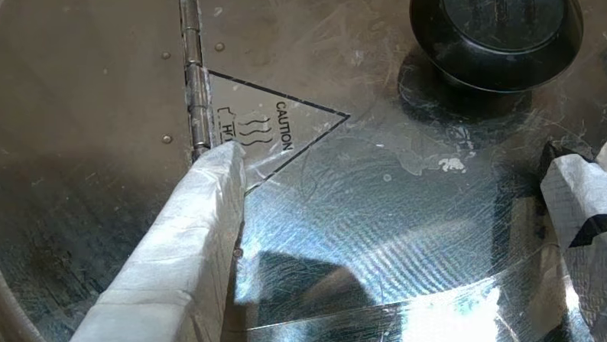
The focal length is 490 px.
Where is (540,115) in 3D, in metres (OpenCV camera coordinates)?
(0.049, -0.011, 0.097)

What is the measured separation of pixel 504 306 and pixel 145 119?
0.08 meters

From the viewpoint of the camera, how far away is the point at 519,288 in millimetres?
86

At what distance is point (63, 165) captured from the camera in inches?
3.92

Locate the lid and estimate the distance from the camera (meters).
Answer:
[358, 219], 0.094 meters

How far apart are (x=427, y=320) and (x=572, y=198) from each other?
0.03 m

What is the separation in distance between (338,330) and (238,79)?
0.06m

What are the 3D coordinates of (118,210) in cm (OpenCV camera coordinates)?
(-3.5, 0.8, 9.8)

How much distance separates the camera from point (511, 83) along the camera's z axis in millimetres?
82

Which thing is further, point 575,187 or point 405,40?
point 405,40

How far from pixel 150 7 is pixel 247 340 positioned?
0.244ft

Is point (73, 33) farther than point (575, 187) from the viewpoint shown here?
Yes

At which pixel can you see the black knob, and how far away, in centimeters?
[495, 20], 8.4 centimeters

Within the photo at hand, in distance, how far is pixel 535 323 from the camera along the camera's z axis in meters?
0.08

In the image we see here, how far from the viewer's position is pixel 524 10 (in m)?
0.08

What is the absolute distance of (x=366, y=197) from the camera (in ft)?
0.31

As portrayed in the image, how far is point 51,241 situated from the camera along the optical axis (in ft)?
0.31

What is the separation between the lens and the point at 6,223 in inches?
3.67
